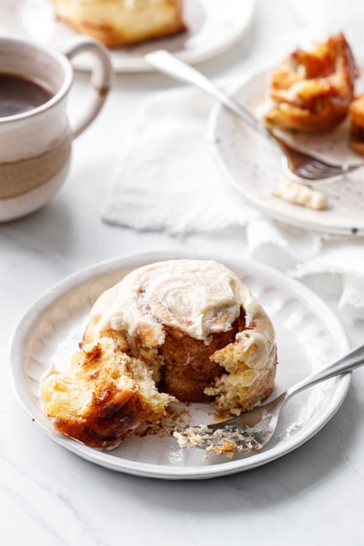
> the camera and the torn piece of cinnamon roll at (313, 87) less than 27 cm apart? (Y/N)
N.
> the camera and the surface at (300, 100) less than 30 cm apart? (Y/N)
N.
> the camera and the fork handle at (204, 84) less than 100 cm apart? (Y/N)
Y.
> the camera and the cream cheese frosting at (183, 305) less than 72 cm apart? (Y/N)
Y.
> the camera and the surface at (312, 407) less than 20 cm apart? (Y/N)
N.
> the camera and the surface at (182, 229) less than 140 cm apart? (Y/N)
Y.
